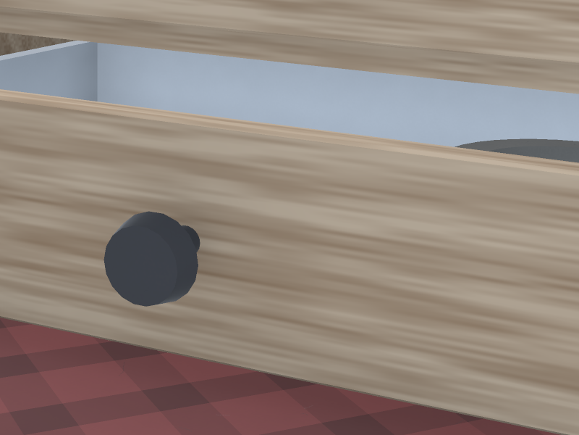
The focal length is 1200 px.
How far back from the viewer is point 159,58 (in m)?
0.60

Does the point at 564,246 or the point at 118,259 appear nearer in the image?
the point at 564,246

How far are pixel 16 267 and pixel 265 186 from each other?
97 mm

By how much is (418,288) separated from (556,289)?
0.04m

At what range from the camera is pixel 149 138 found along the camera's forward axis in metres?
0.36

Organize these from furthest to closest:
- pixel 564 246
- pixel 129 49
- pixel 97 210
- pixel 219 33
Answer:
pixel 129 49 → pixel 219 33 → pixel 97 210 → pixel 564 246

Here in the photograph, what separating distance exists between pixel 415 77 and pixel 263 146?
21.2 cm

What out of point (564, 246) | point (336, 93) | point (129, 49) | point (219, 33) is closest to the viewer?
point (564, 246)

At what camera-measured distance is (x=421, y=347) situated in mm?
346

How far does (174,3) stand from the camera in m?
0.46

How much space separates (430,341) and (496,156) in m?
0.06

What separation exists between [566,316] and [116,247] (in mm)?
128

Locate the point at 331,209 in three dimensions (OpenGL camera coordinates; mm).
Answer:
(12, 2, -347)

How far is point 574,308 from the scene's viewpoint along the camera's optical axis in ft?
1.07

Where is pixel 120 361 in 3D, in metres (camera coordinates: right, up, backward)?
(-0.057, -0.048, -0.403)

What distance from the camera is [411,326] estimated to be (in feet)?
1.14

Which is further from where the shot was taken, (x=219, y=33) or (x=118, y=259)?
(x=219, y=33)

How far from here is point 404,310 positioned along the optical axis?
1.134 feet

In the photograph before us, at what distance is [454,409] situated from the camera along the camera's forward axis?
34.7cm

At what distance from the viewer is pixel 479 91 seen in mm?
538

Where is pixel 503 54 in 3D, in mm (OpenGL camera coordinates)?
(74, 56, -416)

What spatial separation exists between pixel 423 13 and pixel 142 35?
0.398 feet

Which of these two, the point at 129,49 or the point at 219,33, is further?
the point at 129,49
